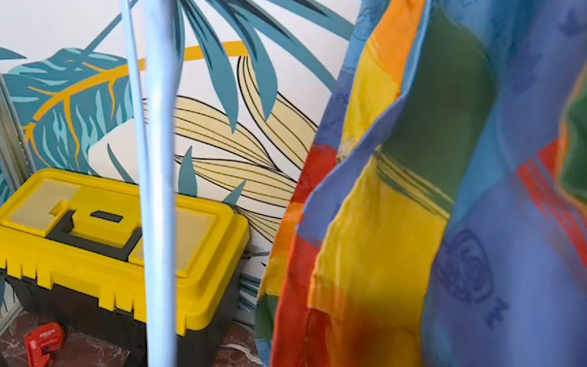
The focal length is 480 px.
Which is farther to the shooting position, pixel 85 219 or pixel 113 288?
pixel 85 219

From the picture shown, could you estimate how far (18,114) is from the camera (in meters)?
0.66

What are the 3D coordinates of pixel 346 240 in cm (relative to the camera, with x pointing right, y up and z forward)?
(1.9, -2.2, 21.1)

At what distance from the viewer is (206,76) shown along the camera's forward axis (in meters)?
0.56

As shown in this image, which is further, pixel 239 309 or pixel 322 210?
pixel 239 309

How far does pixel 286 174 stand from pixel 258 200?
0.06 meters

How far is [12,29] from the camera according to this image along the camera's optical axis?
577 mm

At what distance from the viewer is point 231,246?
0.60 meters

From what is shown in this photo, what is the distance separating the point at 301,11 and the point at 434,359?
15.46 inches

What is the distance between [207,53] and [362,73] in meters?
0.31

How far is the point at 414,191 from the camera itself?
239mm

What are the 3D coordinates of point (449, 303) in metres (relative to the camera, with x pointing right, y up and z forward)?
(0.045, -0.035, 0.164)

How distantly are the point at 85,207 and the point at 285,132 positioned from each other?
28.9cm

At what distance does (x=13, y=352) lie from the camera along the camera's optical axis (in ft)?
2.05

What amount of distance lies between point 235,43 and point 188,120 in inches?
4.58

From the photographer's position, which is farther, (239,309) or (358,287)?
(239,309)

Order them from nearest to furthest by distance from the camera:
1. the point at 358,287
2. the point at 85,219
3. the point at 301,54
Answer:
1. the point at 358,287
2. the point at 301,54
3. the point at 85,219

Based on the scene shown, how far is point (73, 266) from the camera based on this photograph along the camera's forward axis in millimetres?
551

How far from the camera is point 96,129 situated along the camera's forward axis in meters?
0.64

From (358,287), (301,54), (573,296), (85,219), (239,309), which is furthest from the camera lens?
(239,309)

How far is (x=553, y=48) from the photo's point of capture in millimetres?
141

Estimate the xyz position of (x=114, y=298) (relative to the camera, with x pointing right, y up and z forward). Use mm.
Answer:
(-218, -130, 541)

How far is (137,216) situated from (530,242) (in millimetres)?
540
